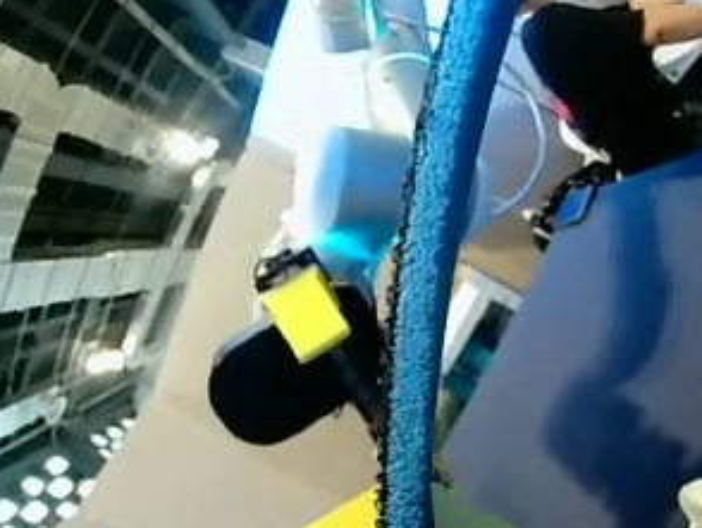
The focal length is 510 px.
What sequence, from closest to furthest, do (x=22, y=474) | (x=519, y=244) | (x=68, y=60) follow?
(x=519, y=244) → (x=68, y=60) → (x=22, y=474)

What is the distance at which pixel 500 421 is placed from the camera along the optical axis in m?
0.756

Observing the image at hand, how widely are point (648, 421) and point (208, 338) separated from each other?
93.22 inches

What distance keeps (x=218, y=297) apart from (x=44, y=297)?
448.0 cm

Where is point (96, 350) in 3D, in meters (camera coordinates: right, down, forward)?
(-4.080, 1.292, 7.250)

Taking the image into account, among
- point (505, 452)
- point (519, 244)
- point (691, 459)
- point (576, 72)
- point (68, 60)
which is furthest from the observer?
point (68, 60)

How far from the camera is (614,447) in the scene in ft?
1.373

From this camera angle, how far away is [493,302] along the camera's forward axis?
179.3 centimetres

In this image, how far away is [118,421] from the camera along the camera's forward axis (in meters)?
6.965

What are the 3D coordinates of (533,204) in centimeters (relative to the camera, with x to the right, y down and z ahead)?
(76.4, -25.9, 202.7)

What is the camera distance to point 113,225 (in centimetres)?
648.3

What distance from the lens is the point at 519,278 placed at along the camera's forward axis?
2.169m

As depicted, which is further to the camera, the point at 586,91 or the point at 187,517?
the point at 187,517

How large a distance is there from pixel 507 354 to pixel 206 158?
7223 mm

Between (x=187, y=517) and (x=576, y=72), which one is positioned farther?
(x=187, y=517)

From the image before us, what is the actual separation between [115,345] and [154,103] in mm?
3830

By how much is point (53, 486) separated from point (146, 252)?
12.400 feet

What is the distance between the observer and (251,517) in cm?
234.6

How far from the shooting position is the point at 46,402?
6285 millimetres

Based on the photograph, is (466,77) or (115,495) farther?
(115,495)

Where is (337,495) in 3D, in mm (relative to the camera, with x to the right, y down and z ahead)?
(-93, 1234, 2511)

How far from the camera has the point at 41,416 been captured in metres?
6.257

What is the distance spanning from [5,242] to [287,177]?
4208 mm
